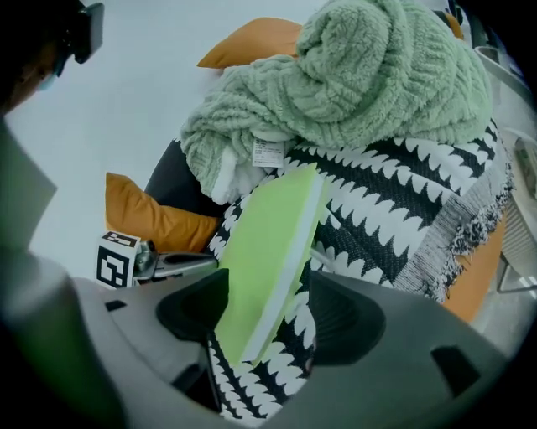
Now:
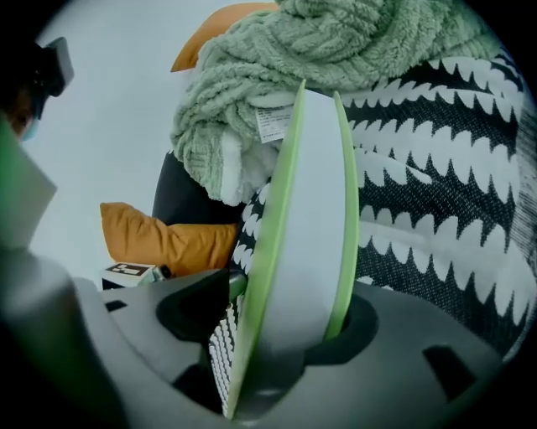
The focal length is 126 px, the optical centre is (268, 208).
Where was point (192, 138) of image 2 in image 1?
[200, 141]
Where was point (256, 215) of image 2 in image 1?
[235, 216]
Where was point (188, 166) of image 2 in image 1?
[190, 161]
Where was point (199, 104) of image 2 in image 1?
[213, 119]
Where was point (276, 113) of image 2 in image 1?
[269, 145]
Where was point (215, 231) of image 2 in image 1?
[199, 220]
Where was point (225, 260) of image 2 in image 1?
[202, 245]
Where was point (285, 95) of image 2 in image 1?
[278, 134]
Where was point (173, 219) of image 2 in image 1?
[165, 200]
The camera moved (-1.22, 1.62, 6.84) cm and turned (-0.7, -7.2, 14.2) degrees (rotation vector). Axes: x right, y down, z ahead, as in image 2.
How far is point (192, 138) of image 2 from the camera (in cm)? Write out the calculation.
In image 1: (200, 141)
Lens distortion: too large to triangulate
Estimated depth ≈ 21.6 cm
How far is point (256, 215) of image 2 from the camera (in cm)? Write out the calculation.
In image 1: (235, 216)
Lens distortion: small
With the camera's turn undone = (235, 216) rotated by (0.7, 7.2, -14.2) degrees = (254, 220)
Parallax in y = 220 - 215 = 5 px, too small to triangulate
Estimated depth ≈ 24.0 cm
